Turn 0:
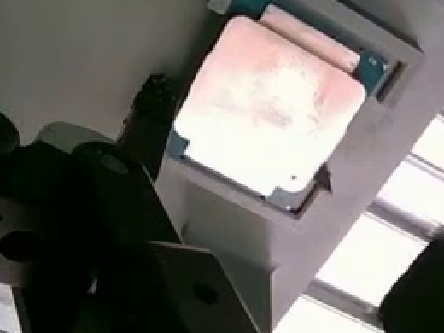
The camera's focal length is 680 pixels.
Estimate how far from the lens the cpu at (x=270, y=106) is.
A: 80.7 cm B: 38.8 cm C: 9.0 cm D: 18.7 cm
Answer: D
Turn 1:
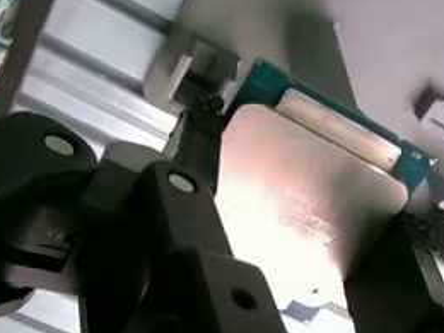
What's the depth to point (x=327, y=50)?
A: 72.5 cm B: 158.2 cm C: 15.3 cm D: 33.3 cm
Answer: D
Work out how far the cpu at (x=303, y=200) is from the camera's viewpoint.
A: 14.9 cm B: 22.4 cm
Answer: A
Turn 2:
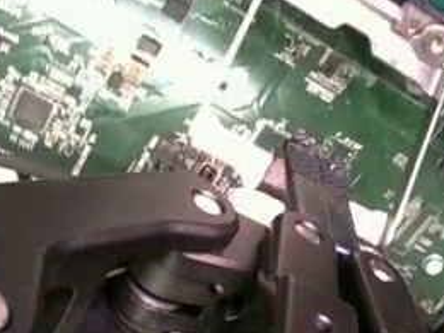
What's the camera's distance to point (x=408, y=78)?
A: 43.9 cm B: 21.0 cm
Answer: B
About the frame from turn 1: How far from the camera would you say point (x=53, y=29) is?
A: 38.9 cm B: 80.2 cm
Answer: A
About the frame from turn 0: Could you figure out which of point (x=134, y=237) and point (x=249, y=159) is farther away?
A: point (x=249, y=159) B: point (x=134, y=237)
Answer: A
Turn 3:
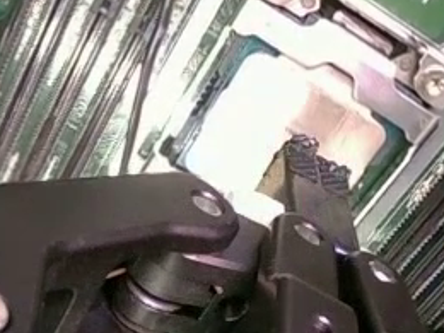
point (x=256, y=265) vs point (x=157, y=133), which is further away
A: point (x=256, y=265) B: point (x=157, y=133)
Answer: B
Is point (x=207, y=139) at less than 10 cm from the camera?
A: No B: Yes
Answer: A
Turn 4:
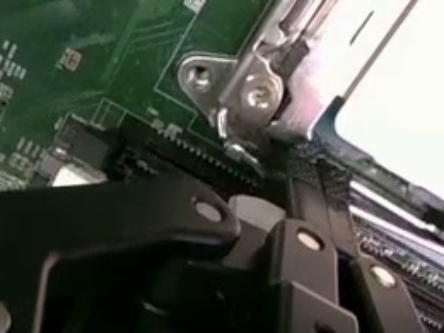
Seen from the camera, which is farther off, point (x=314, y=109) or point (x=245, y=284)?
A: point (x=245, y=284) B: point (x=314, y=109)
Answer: B
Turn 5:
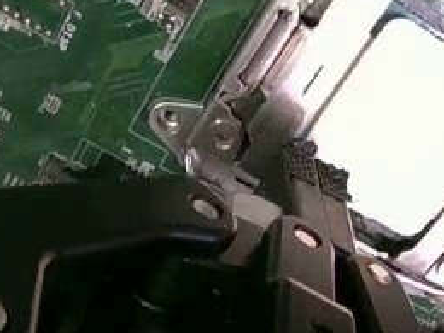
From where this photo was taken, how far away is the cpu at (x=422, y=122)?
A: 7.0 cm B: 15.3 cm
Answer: B
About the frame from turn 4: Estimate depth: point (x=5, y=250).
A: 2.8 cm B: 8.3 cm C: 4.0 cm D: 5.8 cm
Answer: B
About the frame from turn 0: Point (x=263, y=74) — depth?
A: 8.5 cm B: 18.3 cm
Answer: B
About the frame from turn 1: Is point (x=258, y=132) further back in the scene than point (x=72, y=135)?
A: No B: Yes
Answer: B
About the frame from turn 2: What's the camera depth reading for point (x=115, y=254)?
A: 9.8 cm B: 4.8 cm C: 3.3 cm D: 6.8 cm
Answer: A
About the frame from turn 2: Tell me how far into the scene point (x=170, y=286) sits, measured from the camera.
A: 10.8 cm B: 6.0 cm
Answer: A
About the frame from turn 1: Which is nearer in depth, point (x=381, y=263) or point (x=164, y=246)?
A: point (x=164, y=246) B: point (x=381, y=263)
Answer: A
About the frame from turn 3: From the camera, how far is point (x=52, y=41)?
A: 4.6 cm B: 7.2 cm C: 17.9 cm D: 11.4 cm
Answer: C
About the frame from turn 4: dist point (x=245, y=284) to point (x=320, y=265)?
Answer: 1.3 cm.
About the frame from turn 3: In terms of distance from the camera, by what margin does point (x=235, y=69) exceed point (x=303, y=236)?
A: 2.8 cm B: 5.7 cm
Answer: B
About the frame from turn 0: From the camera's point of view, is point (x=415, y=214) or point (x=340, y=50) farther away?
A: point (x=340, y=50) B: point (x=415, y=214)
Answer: B
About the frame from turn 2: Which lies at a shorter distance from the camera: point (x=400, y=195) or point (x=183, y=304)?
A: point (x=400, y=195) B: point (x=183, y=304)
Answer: B
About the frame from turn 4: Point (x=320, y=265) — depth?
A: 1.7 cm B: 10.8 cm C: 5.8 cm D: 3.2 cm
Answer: B
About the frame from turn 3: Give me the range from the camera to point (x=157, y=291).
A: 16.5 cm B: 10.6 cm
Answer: B
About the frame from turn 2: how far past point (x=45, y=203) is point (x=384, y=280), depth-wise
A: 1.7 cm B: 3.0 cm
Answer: B
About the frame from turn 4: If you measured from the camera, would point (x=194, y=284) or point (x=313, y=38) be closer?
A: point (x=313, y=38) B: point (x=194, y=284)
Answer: B
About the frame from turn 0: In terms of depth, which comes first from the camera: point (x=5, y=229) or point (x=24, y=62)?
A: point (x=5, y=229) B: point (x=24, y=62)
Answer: A
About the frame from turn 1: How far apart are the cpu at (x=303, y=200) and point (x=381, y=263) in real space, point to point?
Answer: 2.2 cm.
